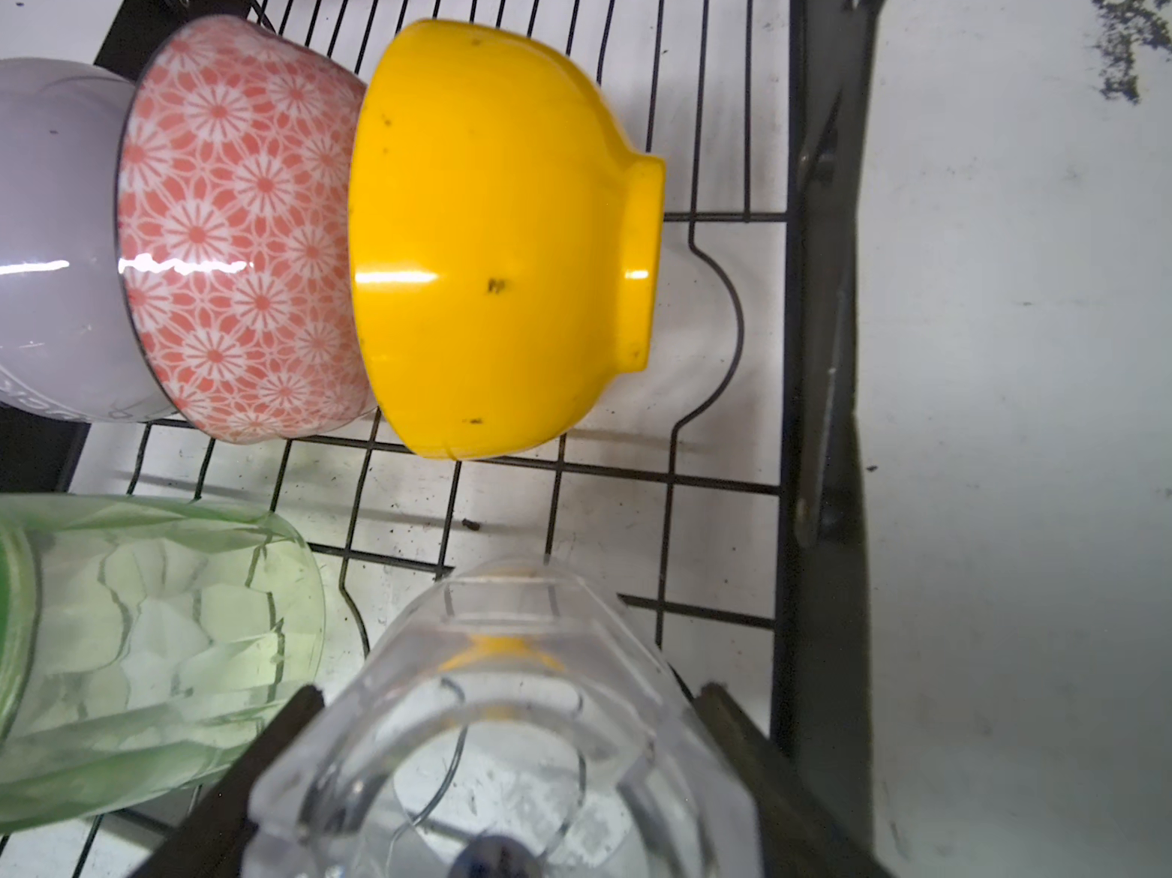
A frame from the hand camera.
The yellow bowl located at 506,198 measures 6.6 centimetres across.
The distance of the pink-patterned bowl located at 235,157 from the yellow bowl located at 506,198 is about 6.3 centimetres.
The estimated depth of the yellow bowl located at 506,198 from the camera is 10.0 centimetres.
